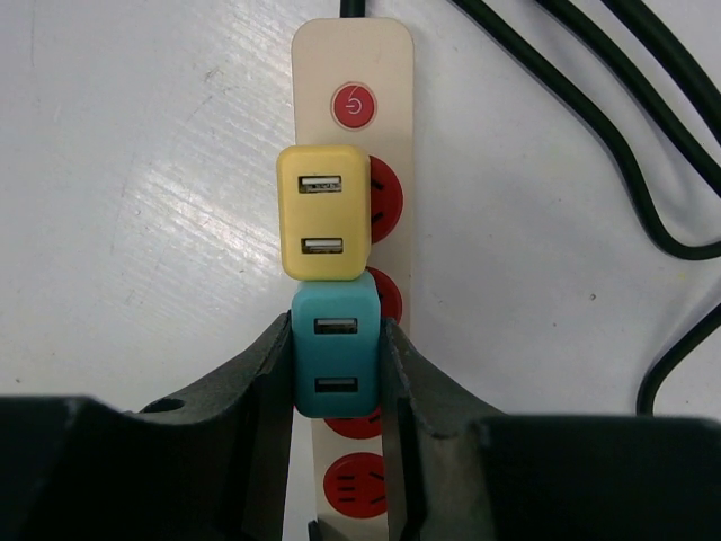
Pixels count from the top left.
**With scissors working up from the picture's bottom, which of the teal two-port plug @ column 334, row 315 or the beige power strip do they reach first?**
the teal two-port plug

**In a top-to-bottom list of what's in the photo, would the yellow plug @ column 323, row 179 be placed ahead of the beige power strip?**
no

